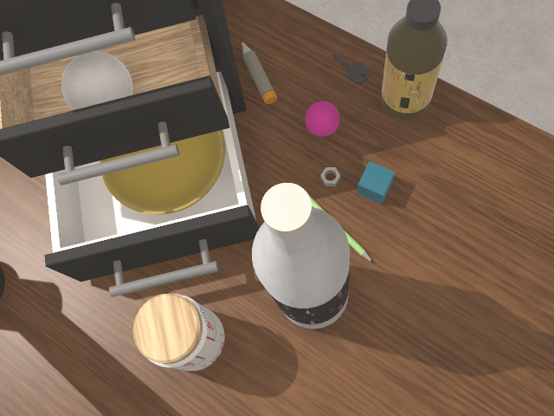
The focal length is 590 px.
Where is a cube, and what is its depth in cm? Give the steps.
Location: (376, 182)
Endpoints: (369, 198), (382, 167)
Size in the image = √((382 - 369)² + (198 - 167)²) = 34 px
Actual size ≈ 3.7 cm
Depth = focal length · actual size / size in the image = 590 · 3.7 / 34 = 64.2 cm
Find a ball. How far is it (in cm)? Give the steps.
Location: (94, 80)
Endpoints: (61, 86), (127, 69)
Size in the image = √((127 - 61)² + (86 - 69)²) = 68 px
Actual size ≈ 6.2 cm
Depth = focal length · actual size / size in the image = 590 · 6.2 / 68 = 53.8 cm
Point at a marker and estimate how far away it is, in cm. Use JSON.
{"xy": [259, 75], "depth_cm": 69.8}
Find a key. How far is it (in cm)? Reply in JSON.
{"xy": [355, 70], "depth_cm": 70.1}
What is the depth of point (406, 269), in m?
0.625
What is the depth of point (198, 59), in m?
0.531
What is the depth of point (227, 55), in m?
0.589
